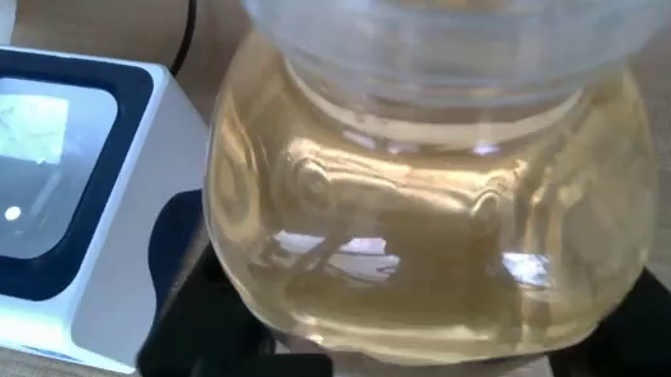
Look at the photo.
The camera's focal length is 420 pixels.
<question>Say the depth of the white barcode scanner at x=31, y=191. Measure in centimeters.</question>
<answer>13.9</answer>
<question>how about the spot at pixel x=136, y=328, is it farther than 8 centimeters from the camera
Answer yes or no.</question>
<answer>Yes</answer>
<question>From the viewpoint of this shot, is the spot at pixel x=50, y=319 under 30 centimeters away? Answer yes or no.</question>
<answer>Yes</answer>
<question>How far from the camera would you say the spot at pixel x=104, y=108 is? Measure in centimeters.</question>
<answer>14.7</answer>
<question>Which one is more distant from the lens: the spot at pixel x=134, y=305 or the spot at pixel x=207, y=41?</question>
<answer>spot at pixel x=207, y=41</answer>
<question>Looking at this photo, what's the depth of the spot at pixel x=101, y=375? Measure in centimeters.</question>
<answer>16.6</answer>
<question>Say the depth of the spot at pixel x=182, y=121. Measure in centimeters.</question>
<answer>15.6</answer>
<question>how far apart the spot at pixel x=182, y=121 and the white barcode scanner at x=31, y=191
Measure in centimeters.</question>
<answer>5.2</answer>
